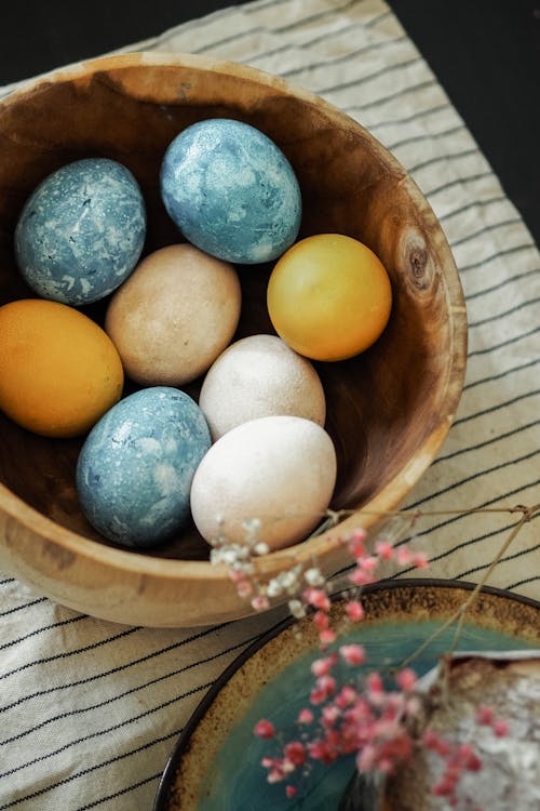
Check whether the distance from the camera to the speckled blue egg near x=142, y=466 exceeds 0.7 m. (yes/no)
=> no
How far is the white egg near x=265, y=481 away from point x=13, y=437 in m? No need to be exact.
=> about 0.10 m
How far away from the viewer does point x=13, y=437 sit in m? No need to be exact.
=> about 0.47 m
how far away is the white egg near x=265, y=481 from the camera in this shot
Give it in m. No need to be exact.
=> about 0.43 m
